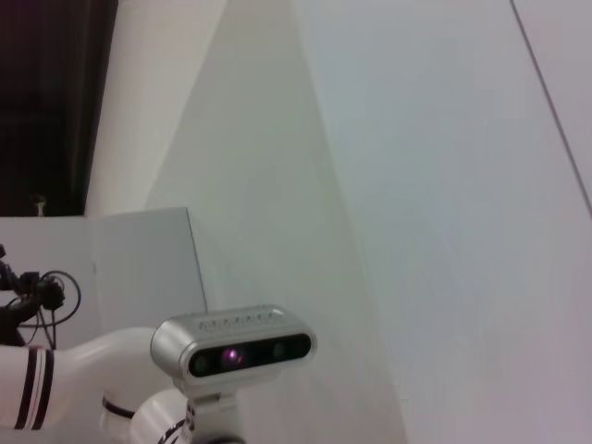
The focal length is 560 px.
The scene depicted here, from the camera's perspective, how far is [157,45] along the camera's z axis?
2.427 m

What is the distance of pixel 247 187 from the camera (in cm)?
163.0

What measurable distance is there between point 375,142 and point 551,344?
0.373 meters

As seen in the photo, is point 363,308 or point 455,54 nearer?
point 455,54

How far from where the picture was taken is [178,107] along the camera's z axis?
86.90 inches

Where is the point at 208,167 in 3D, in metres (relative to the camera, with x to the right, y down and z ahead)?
(-0.323, -0.192, 1.929)

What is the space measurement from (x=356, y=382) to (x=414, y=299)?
1.476 ft

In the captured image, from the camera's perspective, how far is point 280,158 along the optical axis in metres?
1.418

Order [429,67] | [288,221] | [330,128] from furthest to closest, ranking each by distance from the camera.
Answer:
[288,221] > [330,128] > [429,67]

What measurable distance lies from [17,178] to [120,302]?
351.9 centimetres

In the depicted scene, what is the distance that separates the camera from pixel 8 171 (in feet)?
16.072

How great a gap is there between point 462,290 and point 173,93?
182.8 cm

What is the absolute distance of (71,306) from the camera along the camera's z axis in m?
1.951

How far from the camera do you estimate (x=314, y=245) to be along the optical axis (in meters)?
1.290

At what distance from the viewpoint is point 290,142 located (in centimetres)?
135.8

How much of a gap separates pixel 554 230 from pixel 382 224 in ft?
0.967

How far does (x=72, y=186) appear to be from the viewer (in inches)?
195.84

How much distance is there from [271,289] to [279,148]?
38.6 centimetres

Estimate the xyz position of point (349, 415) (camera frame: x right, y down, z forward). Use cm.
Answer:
(10.0, 41.0, 120.1)

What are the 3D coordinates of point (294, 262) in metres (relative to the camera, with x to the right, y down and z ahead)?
(-0.019, 0.096, 1.389)

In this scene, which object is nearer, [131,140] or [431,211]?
[431,211]

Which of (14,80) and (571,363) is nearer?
(571,363)

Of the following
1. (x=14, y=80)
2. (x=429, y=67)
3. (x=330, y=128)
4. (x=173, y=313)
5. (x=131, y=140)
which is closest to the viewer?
(x=429, y=67)
